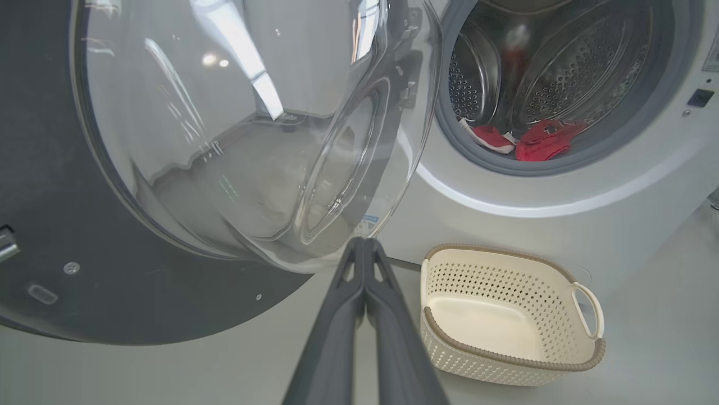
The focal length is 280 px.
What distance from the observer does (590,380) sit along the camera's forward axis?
0.459 m

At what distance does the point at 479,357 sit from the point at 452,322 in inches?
6.99

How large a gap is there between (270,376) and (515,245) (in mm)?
482

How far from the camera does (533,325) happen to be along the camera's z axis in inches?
20.58

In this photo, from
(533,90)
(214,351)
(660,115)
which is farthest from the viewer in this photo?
(533,90)

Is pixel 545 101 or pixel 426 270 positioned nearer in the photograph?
pixel 426 270

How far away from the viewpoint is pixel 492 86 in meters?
0.608

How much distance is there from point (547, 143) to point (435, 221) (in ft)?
0.722

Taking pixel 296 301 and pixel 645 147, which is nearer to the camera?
pixel 645 147

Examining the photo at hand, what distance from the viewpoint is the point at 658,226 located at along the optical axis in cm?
40.9

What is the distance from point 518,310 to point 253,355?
512 mm

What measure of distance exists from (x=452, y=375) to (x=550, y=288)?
24.0 cm

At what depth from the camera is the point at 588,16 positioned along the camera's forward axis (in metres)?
0.492

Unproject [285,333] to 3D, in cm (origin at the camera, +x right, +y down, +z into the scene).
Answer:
(-13.5, 21.4, 50.0)

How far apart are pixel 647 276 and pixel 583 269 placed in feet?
1.064

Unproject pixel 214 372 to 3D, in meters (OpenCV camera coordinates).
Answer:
(-0.237, 0.255, 0.441)

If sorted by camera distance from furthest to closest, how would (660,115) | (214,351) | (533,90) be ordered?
1. (533,90)
2. (214,351)
3. (660,115)

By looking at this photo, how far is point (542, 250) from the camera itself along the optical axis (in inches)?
19.47

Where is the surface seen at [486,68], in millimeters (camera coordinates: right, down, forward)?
(273, -318, 589)

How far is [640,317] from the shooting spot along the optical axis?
55.4 centimetres

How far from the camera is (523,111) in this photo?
628mm

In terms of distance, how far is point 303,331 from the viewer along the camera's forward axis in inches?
19.98

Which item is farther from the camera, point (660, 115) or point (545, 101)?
point (545, 101)
